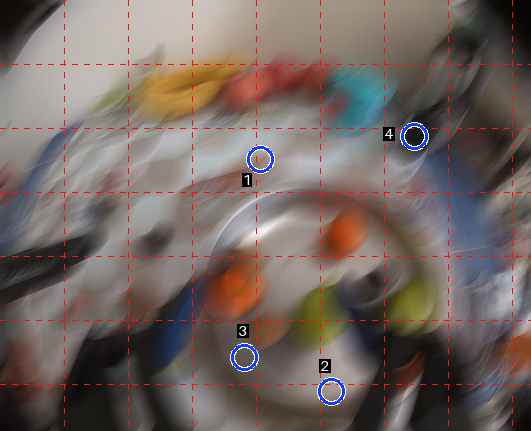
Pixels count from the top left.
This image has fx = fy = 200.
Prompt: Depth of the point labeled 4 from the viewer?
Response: 18.6 centimeters.

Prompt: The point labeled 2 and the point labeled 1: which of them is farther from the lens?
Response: The point labeled 1.

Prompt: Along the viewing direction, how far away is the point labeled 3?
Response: 14.4 centimeters.

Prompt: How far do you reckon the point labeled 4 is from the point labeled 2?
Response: 29.6 centimeters.

